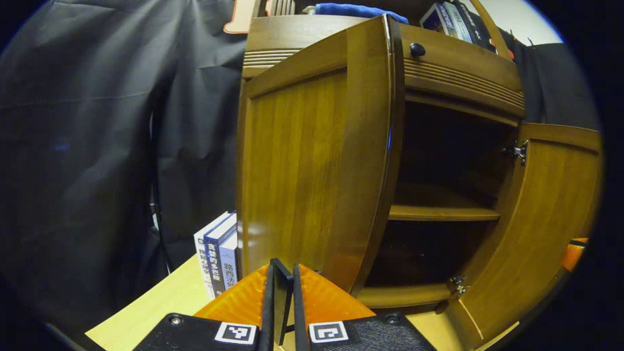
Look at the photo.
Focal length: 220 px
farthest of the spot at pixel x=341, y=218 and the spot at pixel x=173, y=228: The spot at pixel x=173, y=228.
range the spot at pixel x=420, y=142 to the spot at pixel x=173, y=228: 89.5 cm.
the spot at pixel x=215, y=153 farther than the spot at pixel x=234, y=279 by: 26.2 cm.
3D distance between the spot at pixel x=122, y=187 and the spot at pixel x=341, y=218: 63.4 cm.
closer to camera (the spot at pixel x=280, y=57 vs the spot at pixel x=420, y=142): The spot at pixel x=280, y=57.
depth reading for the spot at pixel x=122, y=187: 43.8 cm.
